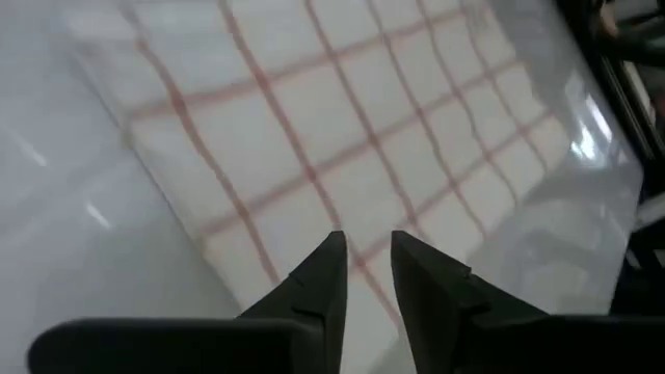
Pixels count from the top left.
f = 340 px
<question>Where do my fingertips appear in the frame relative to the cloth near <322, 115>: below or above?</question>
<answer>below</answer>
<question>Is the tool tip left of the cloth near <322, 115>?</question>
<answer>no</answer>
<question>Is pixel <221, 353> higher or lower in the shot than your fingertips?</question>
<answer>lower</answer>
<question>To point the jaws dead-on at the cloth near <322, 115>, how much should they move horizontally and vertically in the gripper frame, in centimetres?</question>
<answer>left: 2.0 centimetres and up: 2.3 centimetres</answer>
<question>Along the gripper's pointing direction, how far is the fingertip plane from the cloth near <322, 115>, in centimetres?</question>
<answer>14.9 centimetres</answer>
